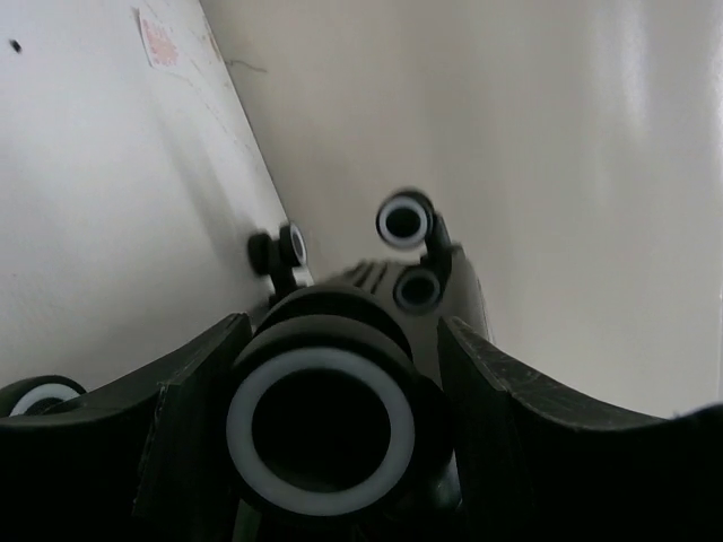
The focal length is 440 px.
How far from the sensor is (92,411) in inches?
2.74

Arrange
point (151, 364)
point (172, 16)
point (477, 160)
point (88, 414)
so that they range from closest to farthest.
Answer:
1. point (88, 414)
2. point (151, 364)
3. point (172, 16)
4. point (477, 160)

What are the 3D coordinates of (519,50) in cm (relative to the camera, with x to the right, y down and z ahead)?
(17.6, -26.0, 50.1)

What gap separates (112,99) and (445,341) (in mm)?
326

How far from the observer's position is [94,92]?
1.027ft

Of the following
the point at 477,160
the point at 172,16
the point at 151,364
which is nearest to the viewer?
the point at 151,364

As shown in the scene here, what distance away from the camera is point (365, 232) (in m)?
0.648

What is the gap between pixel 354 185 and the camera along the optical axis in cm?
61.4

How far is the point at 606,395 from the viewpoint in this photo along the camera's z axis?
2.365ft

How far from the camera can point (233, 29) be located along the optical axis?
53.7cm

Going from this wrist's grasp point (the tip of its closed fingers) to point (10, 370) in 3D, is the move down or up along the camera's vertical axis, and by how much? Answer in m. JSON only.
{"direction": "down", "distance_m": 0.031}

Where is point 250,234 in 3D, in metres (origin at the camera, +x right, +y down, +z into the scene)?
(-0.124, -0.047, 0.480)

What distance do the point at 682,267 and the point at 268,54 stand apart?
0.612m

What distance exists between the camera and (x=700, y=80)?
483 mm

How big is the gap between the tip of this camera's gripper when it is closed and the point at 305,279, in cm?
47.2

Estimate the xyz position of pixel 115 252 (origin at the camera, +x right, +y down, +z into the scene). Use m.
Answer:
(-0.171, -0.017, 0.300)

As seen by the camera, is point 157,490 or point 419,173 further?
point 419,173

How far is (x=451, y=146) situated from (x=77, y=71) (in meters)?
0.408

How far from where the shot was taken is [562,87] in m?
0.512

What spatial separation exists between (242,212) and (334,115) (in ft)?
0.633

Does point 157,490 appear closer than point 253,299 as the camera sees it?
Yes

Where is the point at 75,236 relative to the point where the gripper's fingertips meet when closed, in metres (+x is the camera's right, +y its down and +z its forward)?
(-0.175, -0.042, 0.123)

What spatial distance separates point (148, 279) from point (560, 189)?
495mm

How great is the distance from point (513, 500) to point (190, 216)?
1.210 ft

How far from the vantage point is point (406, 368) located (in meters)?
0.110

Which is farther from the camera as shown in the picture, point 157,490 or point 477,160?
point 477,160

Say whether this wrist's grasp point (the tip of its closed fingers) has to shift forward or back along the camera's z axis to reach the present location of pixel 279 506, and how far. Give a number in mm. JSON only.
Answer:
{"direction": "back", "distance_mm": 39}
